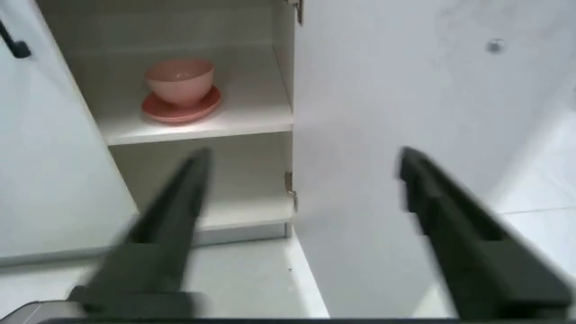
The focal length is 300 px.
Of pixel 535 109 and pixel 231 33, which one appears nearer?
pixel 535 109

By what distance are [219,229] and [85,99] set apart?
45.5cm

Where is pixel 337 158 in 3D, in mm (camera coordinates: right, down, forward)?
(74, -7, 421)

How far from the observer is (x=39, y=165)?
0.552 meters

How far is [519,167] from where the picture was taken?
0.173 m

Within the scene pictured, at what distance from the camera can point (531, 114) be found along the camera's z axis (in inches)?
6.40

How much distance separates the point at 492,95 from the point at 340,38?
201 millimetres

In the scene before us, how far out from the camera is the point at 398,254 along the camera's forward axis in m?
0.319

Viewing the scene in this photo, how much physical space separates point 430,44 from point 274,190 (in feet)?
2.083

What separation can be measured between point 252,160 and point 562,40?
0.786 meters

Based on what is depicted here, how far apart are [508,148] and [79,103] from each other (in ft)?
1.903

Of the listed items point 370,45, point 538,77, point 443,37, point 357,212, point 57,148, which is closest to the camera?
point 538,77

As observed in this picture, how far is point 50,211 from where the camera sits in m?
0.633

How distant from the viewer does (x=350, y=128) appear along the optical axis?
0.364 meters

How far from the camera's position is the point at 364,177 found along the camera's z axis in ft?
1.164

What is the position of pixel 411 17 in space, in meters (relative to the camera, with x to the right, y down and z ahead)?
(0.100, -0.116, 0.229)

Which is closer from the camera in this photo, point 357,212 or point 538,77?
point 538,77

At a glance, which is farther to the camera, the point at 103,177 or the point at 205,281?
the point at 205,281

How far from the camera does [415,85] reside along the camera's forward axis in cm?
24.2

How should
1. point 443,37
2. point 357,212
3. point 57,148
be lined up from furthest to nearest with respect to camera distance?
point 57,148 > point 357,212 > point 443,37

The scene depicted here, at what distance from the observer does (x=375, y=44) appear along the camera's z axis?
27.9 centimetres

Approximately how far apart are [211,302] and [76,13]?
2.744 feet

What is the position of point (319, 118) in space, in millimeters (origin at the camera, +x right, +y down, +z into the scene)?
(52, -70, 455)
